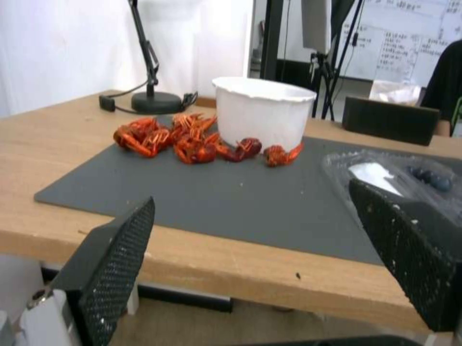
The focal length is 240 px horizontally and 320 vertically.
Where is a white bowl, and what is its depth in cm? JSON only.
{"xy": [268, 111], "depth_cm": 41.6}
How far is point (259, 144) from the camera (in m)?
0.429
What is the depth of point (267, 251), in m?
0.243
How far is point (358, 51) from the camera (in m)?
2.216
